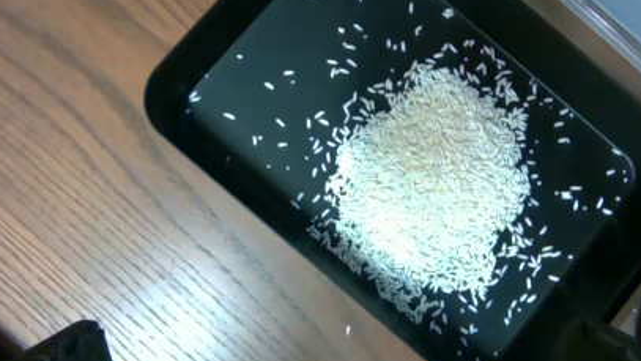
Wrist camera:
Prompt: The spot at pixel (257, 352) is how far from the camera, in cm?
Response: Depth: 30.9 cm.

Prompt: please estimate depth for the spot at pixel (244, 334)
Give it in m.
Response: Depth: 0.309 m.

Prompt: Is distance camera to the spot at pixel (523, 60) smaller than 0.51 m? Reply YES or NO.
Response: YES.

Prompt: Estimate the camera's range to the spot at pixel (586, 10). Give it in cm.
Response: Estimated at 31.9 cm.

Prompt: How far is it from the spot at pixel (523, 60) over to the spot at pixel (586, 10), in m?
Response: I'd say 0.056 m.

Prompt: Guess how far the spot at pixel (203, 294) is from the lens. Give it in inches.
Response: Maybe 12.2 in.

